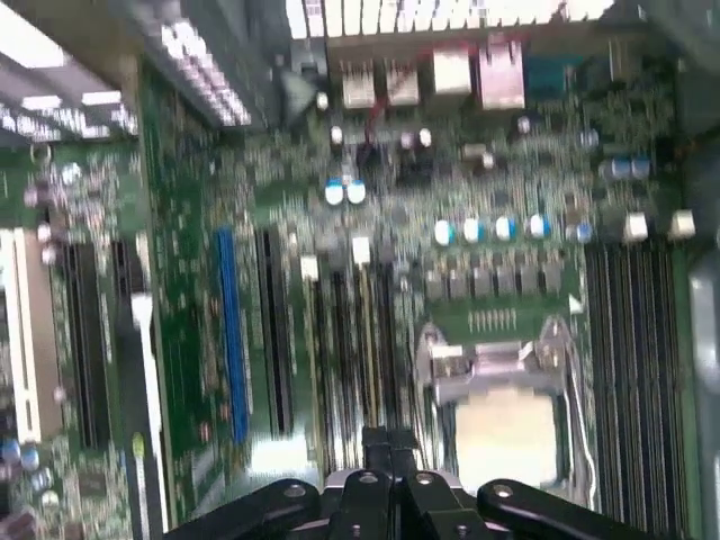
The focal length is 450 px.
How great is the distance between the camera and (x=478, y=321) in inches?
7.76

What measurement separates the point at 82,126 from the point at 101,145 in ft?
0.065

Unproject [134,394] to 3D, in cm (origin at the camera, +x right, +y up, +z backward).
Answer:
(-6.4, -3.4, -12.7)

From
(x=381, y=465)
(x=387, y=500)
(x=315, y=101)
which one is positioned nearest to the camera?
(x=387, y=500)

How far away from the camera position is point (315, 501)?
105 mm

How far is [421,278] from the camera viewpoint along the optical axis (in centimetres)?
19.7

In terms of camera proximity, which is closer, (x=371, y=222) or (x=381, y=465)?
(x=381, y=465)

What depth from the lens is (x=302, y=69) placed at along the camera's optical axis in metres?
0.173

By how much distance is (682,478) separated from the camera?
7.83 inches

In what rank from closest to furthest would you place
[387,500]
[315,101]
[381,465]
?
[387,500] → [381,465] → [315,101]

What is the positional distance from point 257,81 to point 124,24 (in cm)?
5.3

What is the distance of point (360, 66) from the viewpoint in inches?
6.97

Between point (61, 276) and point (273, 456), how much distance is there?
12.2cm

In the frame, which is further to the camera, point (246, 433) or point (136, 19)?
point (246, 433)

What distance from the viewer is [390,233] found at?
0.197 m

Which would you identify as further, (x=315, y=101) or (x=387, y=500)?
(x=315, y=101)

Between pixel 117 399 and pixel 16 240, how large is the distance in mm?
78

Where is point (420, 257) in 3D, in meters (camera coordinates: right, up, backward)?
(0.027, 0.009, -0.197)

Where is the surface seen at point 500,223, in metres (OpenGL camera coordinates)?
(0.062, 0.023, -0.194)

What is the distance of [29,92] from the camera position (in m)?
0.143

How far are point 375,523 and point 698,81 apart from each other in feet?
0.704

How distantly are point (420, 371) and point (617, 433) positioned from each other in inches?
3.69

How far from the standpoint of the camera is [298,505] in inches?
4.00
